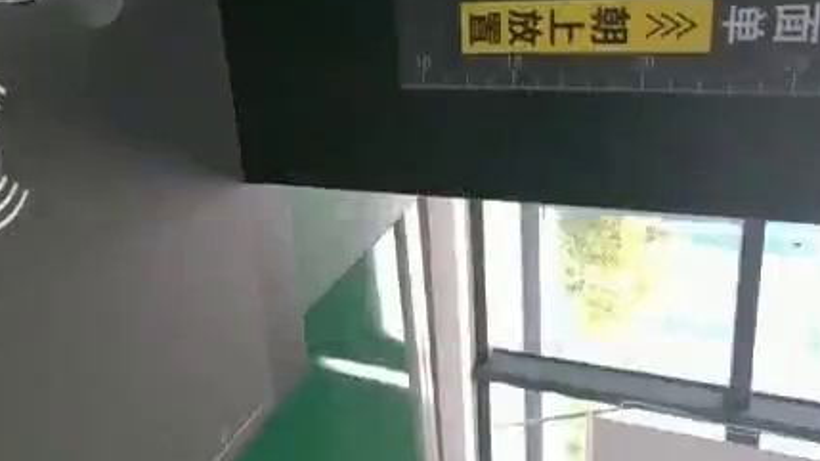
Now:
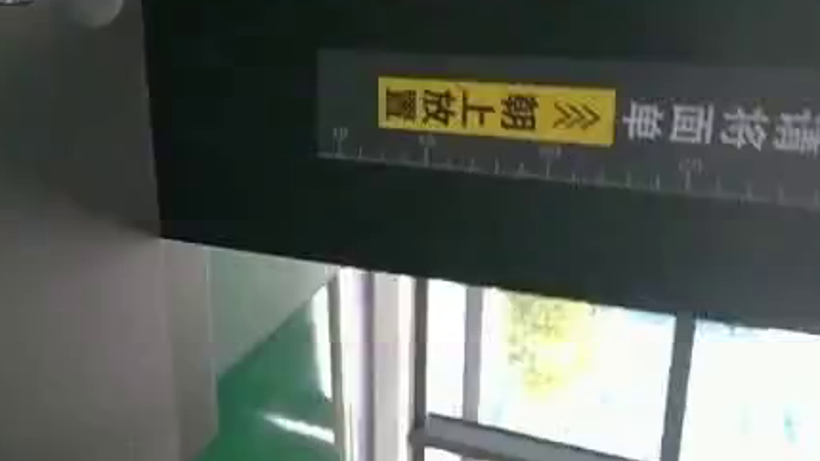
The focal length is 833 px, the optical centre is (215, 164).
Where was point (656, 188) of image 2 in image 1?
[760, 91]
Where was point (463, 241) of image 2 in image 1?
[557, 161]
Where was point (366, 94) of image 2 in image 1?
[448, 21]
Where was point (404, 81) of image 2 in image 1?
[486, 4]
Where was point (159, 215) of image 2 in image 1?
[242, 160]
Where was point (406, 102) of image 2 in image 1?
[490, 25]
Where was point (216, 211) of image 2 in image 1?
[300, 152]
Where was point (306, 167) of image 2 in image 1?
[390, 100]
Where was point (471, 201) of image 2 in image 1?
[563, 121]
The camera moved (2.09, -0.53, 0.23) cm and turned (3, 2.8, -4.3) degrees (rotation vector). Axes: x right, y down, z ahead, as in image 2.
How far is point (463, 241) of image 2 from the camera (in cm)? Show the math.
Match in image 1: (557, 161)
Lens distortion: small
With the camera's turn undone = (557, 161) rotated by (-3, -2.8, 4.3) degrees = (509, 228)
Shift in x = 509 - 463 = 46 px
Pixels from centre = 509 - 215 = 294 px
Depth = (focal length * move right - pixels from centre * move ahead) / shift = (833 * 2.09 - 294 * 0.23) / 46 = (1740.97 - 67.62) / 46 = 1673.35 / 46 = 36.4 cm
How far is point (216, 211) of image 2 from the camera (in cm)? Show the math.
Match in image 1: (300, 152)
Lens distortion: small
With the camera's turn undone = (300, 152) rotated by (-3, -2.8, 4.3) degrees = (258, 200)
Shift in x = 258 - 216 = 42 px
Pixels from centre = 258 - 215 = 43 px
Depth = (focal length * move right - pixels from centre * move ahead) / shift = (833 * 2.09 - 43 * 0.23) / 42 = (1740.97 - 9.89) / 42 = 1731.08 / 42 = 41.2 cm
